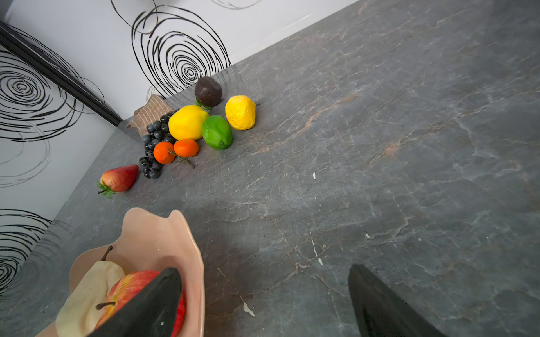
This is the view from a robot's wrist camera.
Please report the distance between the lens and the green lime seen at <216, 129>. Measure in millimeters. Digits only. 313
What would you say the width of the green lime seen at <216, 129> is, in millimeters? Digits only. 49
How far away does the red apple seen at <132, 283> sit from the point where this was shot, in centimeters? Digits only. 17.6
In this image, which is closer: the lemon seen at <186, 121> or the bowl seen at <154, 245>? bowl
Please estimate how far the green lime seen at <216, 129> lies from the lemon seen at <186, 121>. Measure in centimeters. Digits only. 8.7
